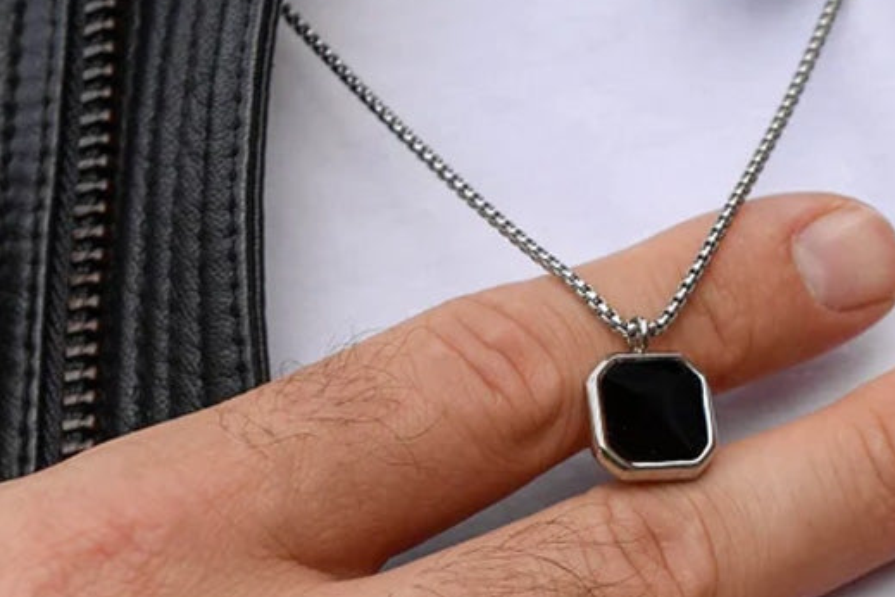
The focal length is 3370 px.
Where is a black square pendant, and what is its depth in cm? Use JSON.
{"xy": [650, 416], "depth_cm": 36.0}
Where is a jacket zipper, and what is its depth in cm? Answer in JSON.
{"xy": [95, 142], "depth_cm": 38.2}
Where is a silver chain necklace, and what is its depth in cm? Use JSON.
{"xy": [621, 383], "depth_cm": 35.9}
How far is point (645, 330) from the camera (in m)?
0.368
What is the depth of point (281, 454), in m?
0.351
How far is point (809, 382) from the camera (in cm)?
38.6
